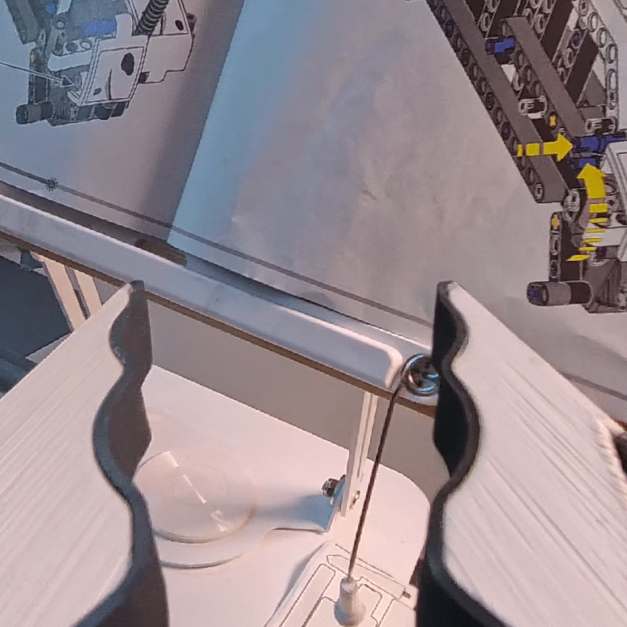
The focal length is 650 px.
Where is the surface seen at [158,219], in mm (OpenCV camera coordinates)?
(-48, -28, 202)

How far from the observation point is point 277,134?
181mm

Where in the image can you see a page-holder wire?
(348, 602)

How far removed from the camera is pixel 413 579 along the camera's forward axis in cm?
31.4

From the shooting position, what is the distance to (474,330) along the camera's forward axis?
0.384 feet

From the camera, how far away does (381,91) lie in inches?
6.83

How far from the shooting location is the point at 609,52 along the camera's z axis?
0.16 metres

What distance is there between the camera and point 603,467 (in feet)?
0.28

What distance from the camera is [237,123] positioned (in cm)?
18.6

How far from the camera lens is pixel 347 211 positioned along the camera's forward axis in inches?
6.93

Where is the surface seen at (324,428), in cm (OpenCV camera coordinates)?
(0.6, 7.2, 39.8)
